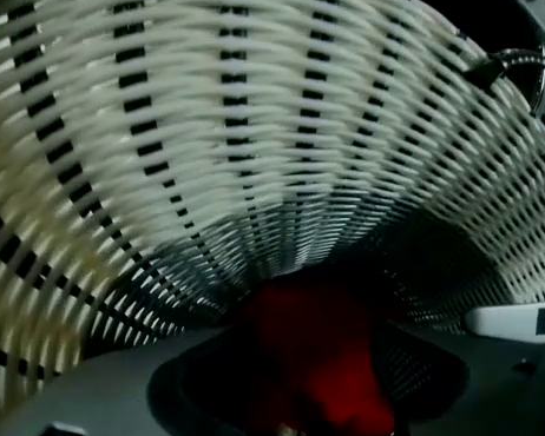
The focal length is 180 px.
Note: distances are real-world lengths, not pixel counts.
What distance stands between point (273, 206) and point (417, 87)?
0.389 feet

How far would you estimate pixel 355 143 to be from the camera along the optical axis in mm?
101

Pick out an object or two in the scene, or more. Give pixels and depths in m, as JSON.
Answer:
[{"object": "basket", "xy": [284, 107], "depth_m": 0.078}]

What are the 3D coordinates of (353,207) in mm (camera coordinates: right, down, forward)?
(71, -10, 147)

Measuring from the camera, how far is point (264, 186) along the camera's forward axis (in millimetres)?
107

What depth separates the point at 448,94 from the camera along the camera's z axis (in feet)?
0.21

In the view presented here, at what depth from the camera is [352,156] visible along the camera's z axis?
0.11 meters

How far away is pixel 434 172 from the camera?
0.11m

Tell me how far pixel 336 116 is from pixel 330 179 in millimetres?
45

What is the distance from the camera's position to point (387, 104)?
8.0 cm

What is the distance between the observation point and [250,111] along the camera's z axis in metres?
0.07

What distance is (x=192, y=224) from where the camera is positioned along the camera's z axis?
0.10 metres

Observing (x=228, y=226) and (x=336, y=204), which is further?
(x=336, y=204)

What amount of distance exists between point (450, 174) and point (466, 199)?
0.04 m

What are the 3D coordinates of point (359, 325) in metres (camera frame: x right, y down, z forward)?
(0.124, 0.161, 0.213)

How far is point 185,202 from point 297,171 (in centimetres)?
6.5
